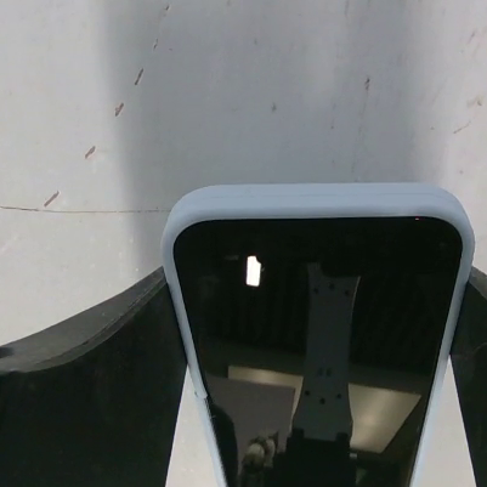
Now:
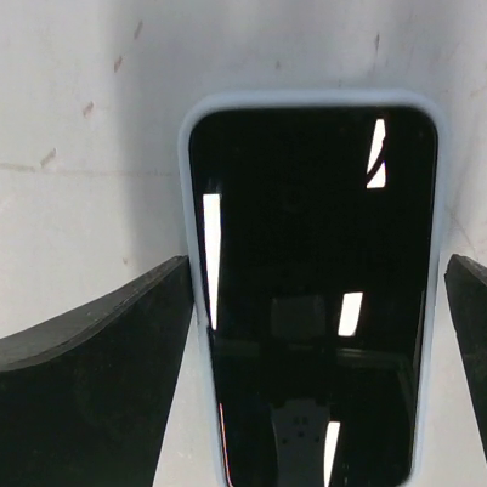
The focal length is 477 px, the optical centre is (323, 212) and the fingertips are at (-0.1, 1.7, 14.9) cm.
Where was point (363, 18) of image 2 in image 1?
[355, 62]
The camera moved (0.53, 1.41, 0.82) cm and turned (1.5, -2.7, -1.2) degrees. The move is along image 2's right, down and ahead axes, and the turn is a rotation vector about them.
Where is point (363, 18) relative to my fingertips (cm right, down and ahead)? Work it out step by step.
Match in image 1: (355, 62)
Lens distortion: small
With the camera's turn undone = (355, 62) rotated by (-1.5, 2.7, 1.2) degrees = (380, 76)
Shift in y = 76 - 18 = 58 px
Pixels from centre = 76 - 212 = -136 px
Depth = (focal length * move down - pixels from centre * move ahead) / shift = (477 * 1.41 - (-136) * 0.82) / 58 = (672.57 - (-111.52)) / 58 = 784.09 / 58 = 13.5 cm
Right of the camera = (x - centre x) * depth / focal length = (363 - 323) * 13.5 / 477 = 1.1 cm
Down from the camera = (y - centre y) * depth / focal length = (18 - 212) * 13.5 / 477 = -5.5 cm
Offset = (right, down, depth) - fingertips = (1.1, -5.5, 13.5) - (-0.1, 1.7, 14.9) = (1.2, -7.2, -1.4) cm
Would the fingertips close on that exact spot? no
